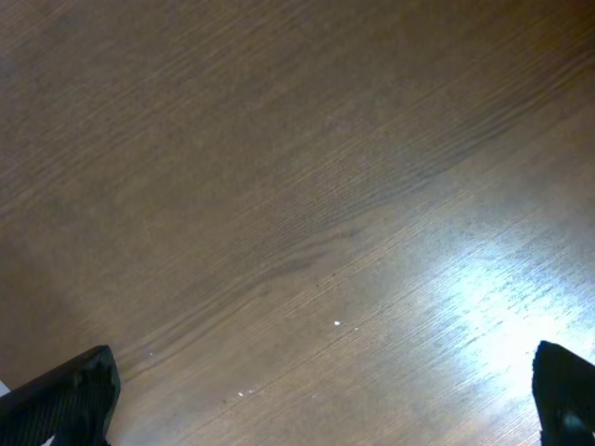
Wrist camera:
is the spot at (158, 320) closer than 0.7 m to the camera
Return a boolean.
true

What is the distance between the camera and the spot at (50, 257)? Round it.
Around 0.34 m.

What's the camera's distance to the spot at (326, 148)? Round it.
It's about 0.34 m away.

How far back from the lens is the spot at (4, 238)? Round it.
About 0.33 m.

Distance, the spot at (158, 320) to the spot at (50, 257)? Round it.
Roughly 0.10 m in a straight line.

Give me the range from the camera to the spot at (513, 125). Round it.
0.35 m, roughly.

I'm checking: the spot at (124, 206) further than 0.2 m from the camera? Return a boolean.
true

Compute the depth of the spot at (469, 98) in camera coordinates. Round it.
The camera is 0.34 m from the spot at (469, 98).

